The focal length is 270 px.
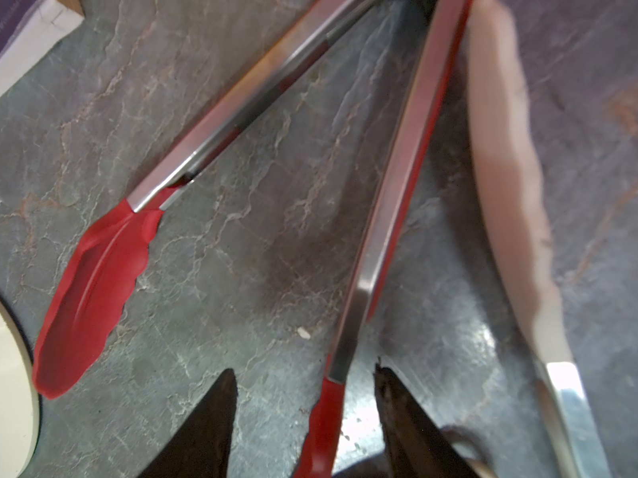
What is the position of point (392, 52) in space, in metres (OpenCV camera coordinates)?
(0.026, -0.062, 0.096)

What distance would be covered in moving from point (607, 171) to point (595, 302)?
40 mm

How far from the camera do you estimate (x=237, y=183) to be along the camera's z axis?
0.367 ft

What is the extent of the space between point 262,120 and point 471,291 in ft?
0.33

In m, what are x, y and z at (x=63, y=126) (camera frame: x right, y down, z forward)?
(-0.127, -0.052, 0.124)

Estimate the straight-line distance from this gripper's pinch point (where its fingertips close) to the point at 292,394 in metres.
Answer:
0.03

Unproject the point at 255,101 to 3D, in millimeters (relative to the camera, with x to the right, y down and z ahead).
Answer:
(-22, -44, 89)

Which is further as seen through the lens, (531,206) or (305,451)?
(305,451)

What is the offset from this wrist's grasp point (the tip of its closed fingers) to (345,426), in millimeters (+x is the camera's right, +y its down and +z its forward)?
(16, 25, 20)

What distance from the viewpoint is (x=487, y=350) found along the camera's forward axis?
0.10 metres

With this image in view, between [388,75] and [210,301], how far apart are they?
11.3cm

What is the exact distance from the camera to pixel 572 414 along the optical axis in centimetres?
7.9

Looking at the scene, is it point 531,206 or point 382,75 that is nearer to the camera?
point 531,206

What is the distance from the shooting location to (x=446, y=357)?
10.5cm

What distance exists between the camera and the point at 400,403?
0.272 feet

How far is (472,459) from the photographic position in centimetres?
10.8

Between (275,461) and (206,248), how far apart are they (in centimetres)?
9.7

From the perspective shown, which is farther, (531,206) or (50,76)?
(50,76)

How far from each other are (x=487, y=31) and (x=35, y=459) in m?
0.29

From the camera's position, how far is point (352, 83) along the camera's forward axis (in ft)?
0.33

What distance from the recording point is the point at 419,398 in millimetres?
109

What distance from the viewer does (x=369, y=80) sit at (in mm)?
98

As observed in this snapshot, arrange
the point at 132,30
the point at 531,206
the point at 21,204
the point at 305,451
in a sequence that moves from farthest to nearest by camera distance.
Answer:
the point at 21,204 > the point at 132,30 > the point at 305,451 > the point at 531,206

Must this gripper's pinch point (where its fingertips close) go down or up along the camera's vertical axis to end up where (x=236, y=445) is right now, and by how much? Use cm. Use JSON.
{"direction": "down", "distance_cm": 4.3}

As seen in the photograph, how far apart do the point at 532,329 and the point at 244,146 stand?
0.363 ft

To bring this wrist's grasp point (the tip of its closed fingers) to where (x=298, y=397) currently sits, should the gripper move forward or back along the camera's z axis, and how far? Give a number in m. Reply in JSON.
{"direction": "forward", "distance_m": 0.022}

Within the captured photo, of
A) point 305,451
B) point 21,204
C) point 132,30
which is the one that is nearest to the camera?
point 305,451
